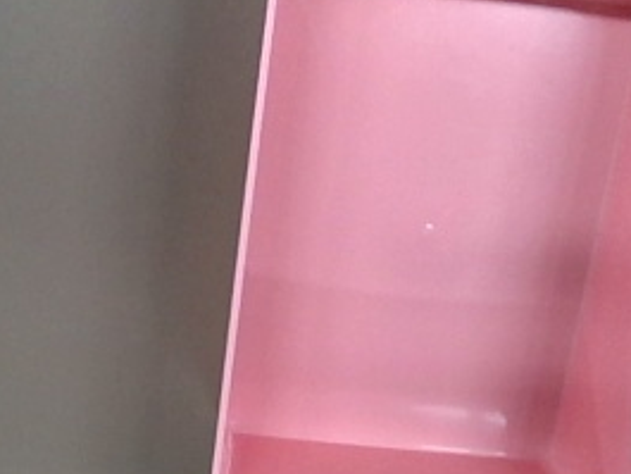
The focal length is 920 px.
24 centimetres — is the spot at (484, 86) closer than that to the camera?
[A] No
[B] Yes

A

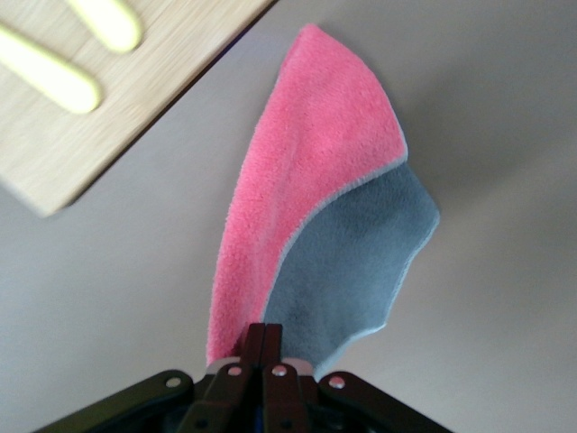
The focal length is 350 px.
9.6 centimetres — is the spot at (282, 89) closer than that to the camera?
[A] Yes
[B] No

B

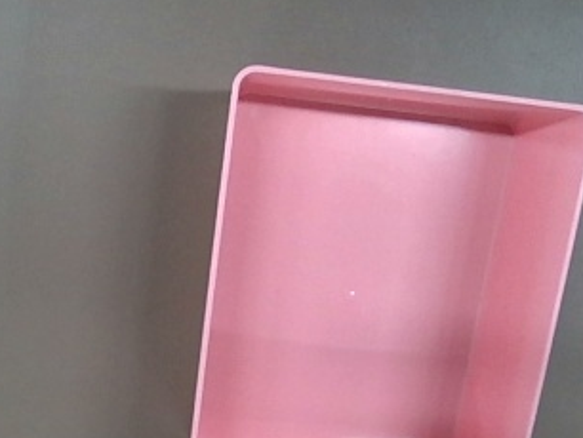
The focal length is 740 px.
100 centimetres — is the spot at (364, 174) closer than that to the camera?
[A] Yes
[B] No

A

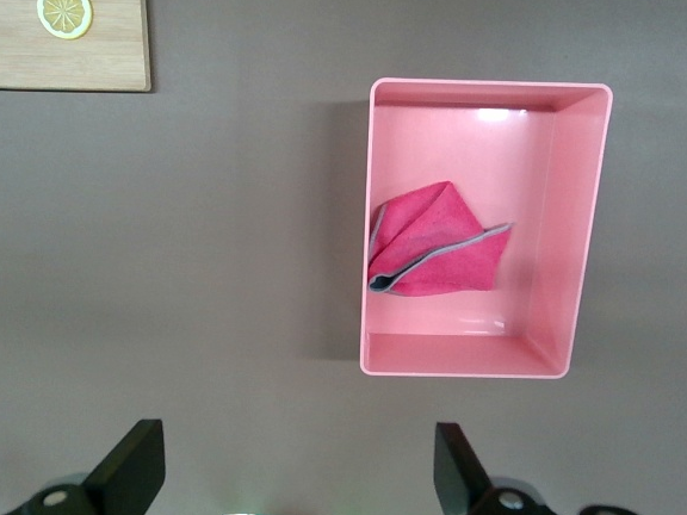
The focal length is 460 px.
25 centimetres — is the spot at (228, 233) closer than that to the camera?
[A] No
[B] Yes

A

